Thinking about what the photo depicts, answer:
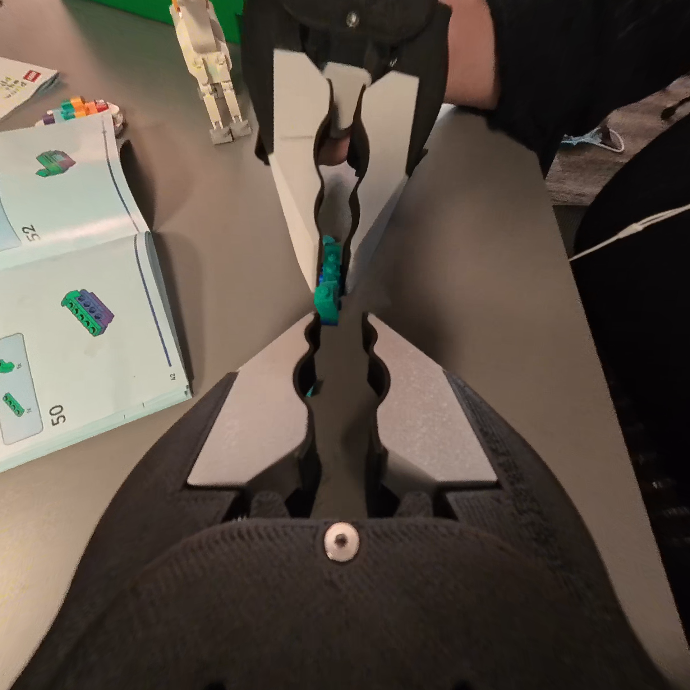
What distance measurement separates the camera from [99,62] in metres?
0.289

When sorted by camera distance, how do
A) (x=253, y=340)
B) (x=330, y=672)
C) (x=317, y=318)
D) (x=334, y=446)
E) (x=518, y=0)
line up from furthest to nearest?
1. (x=518, y=0)
2. (x=253, y=340)
3. (x=334, y=446)
4. (x=317, y=318)
5. (x=330, y=672)

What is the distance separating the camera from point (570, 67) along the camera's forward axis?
0.221 meters

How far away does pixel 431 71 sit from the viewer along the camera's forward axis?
5.20 inches

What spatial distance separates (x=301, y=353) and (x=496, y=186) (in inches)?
9.17

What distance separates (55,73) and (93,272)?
0.854 ft

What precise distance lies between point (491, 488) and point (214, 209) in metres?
0.236

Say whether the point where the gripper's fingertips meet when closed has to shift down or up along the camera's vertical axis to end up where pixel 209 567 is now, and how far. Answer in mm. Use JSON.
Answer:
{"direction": "down", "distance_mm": 51}

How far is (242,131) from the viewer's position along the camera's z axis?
24.7cm

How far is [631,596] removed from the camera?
0.127 metres

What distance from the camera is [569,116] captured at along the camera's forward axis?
24.5cm

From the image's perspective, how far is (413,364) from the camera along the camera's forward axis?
99 mm

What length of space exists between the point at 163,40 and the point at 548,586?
50.7 centimetres

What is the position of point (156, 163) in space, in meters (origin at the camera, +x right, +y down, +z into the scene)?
(-0.150, -0.145, 0.231)

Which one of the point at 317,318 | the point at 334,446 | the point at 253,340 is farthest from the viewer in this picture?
the point at 253,340

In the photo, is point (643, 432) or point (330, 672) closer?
point (330, 672)

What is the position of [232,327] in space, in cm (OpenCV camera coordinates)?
(-6.8, -1.0, 17.4)

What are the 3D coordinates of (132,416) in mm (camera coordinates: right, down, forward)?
(-109, 36, 148)

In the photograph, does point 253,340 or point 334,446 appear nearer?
point 334,446

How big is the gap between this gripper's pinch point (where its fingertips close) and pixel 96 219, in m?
0.178

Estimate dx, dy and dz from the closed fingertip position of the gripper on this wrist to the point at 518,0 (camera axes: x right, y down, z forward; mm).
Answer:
(126, -235, 58)

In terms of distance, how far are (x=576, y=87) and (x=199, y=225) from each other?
1.019 feet

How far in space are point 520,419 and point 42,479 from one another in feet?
0.787

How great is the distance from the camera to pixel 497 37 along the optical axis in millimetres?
224

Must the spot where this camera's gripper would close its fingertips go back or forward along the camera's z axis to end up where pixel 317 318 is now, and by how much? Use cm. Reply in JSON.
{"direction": "back", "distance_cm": 2.7}

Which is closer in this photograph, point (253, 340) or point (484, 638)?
point (484, 638)

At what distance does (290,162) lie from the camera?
0.132 m
